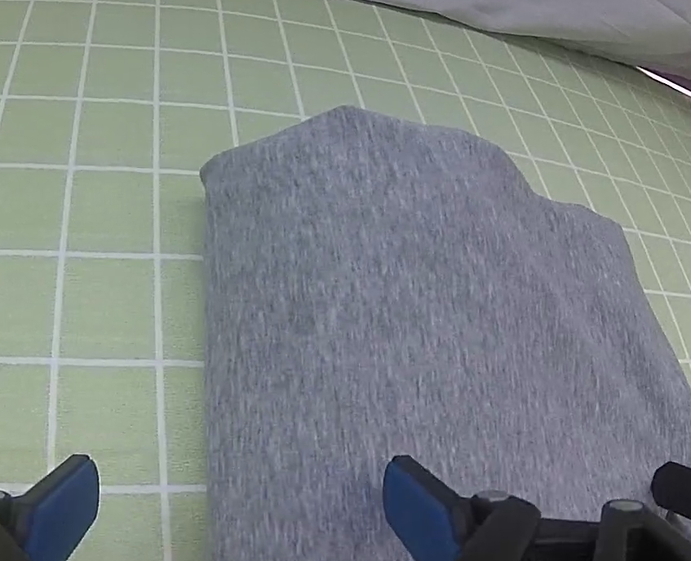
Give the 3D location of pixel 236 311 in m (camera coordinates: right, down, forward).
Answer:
(-0.037, 0.011, 0.209)

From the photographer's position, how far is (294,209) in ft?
0.766

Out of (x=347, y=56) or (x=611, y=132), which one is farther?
(x=611, y=132)

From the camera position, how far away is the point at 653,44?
18.23 inches

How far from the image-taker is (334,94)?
0.333 meters

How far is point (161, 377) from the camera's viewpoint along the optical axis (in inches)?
8.24

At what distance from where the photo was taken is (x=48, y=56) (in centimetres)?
27.7

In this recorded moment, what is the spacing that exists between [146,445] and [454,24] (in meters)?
0.383

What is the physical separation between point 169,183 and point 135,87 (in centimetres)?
6.7

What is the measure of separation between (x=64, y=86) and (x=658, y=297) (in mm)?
361

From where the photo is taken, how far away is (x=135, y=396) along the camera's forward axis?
203 millimetres

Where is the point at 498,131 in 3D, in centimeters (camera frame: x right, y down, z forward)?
(9.9, -9.4, 37.3)

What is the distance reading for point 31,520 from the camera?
0.285ft

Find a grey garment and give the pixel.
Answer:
[413, 316]

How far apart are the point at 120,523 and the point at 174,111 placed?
194 mm

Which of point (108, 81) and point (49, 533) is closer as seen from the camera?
point (49, 533)

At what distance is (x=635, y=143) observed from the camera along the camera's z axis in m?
0.450

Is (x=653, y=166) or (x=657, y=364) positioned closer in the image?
(x=657, y=364)
